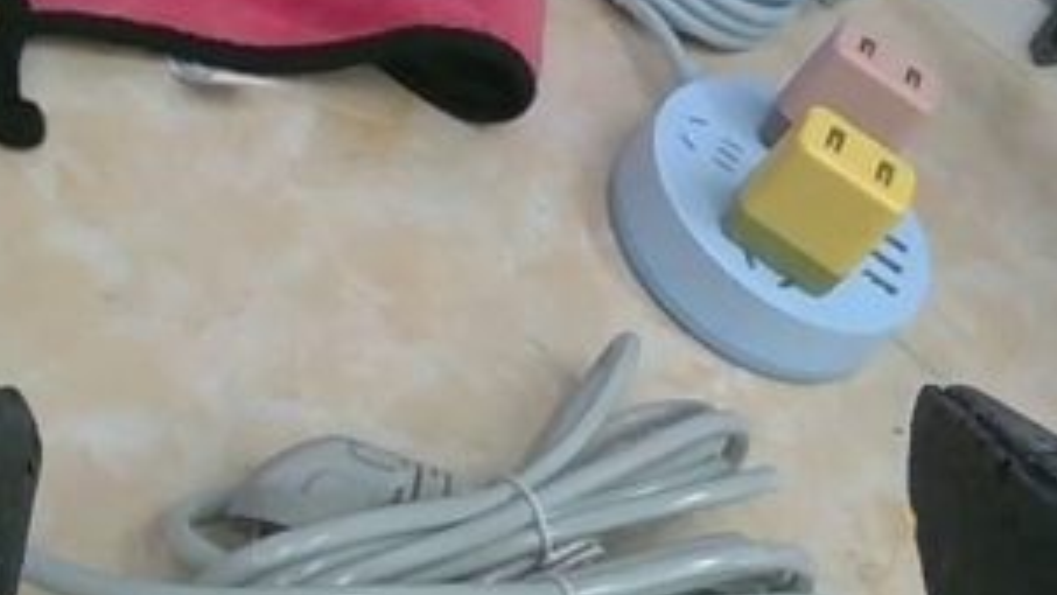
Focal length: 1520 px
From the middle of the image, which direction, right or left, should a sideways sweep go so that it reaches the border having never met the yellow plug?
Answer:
left
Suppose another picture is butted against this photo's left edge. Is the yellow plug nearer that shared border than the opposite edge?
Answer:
no
